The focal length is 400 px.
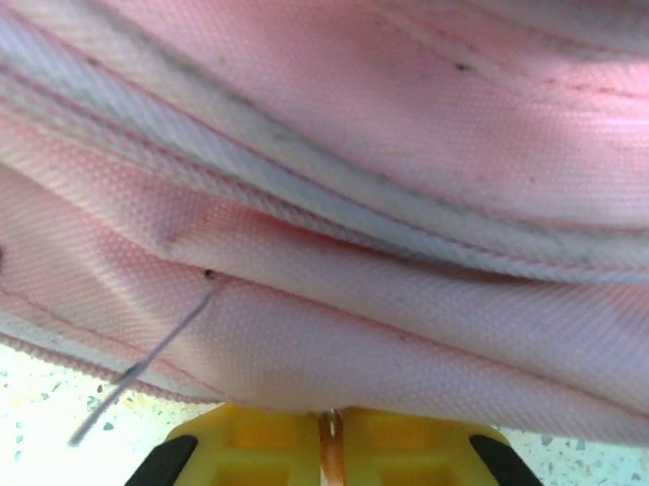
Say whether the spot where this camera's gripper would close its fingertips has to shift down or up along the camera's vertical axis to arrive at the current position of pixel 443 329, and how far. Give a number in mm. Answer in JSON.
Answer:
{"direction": "up", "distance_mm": 22}

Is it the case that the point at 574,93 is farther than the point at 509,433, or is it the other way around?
the point at 509,433

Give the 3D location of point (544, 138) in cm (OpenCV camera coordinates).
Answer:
(3.9, -1.9, 7.0)

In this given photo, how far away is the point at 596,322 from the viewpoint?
64 millimetres

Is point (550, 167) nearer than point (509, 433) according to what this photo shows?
Yes

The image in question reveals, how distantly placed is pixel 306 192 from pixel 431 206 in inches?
0.80

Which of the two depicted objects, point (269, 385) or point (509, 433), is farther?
point (509, 433)

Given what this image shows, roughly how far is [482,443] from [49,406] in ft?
0.300

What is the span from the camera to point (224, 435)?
64 mm

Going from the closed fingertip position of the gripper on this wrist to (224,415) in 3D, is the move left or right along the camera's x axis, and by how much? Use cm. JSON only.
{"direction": "left", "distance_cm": 1.9}

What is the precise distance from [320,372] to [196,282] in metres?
0.025

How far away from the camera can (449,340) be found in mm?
63

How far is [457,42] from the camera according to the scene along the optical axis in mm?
70

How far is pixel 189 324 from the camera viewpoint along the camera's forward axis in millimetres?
63

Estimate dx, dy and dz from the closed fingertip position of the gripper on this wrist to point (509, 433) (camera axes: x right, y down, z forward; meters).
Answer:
(0.046, 0.014, 0.010)

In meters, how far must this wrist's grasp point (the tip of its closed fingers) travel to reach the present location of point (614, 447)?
0.079

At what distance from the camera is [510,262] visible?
0.066m

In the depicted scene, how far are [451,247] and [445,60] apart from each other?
0.110 ft

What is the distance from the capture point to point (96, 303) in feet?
0.207

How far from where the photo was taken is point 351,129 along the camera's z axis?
62 mm

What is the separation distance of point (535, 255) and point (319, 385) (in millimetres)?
42

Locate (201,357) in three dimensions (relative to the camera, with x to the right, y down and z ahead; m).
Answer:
(-0.021, 0.018, 0.065)

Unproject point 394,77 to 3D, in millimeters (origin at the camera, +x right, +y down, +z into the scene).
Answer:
(12, -28, 66)

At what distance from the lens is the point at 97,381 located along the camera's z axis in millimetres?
91
